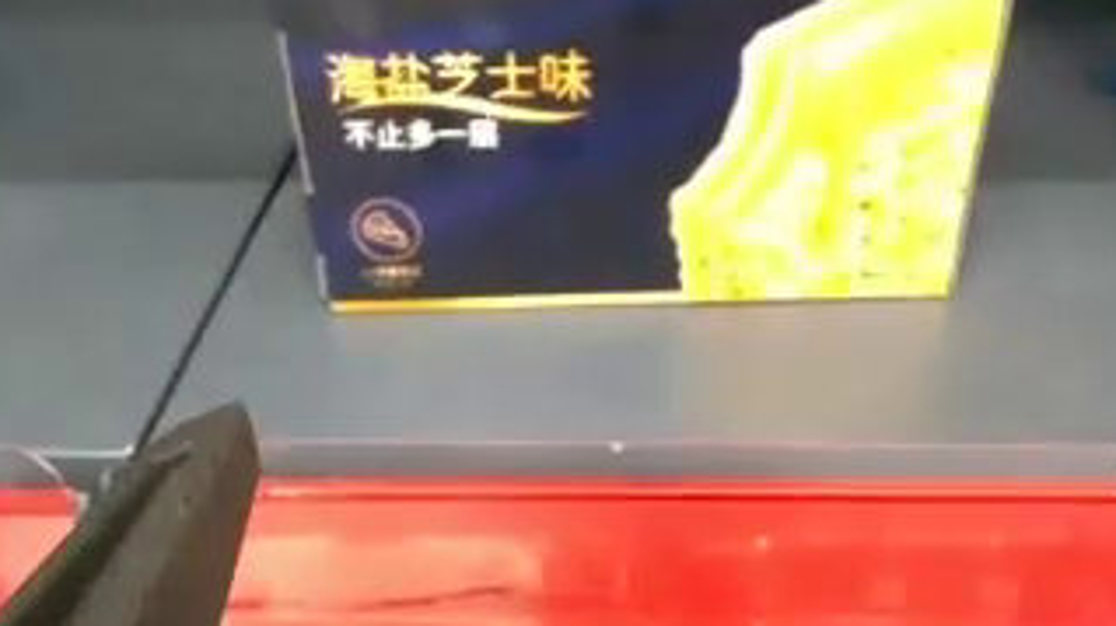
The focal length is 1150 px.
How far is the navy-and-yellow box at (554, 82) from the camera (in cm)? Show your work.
Real size ≈ 18.7 cm
Edges: (288, 82), (995, 82)
Size in pixels = 995 - 288 = 707 px
Depth = focal length × real size / size in pixels = 1150 × 18.7 / 707 = 30.4 cm
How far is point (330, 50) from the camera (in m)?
0.280
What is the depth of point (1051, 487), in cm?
27.6
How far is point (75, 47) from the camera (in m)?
0.448
